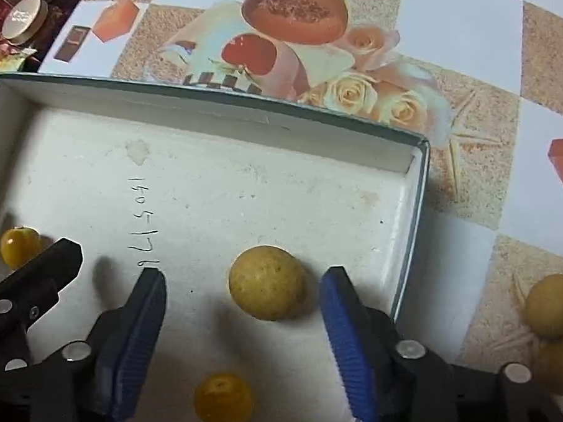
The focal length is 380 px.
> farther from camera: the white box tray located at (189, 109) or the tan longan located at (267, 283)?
white box tray
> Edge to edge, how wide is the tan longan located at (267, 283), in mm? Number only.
25
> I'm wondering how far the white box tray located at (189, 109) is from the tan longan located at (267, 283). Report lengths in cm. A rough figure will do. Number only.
7
